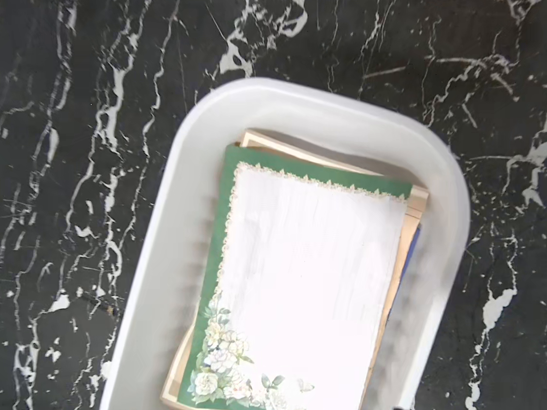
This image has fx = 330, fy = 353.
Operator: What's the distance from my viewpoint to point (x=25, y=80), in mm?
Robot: About 327 millimeters
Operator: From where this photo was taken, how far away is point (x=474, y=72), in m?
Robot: About 0.209 meters
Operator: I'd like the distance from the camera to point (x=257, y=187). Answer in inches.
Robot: About 8.3 inches
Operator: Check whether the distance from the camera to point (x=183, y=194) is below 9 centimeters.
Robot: No
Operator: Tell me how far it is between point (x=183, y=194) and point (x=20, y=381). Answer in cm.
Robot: About 25.3 centimeters
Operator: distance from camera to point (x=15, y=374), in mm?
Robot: About 306 millimeters
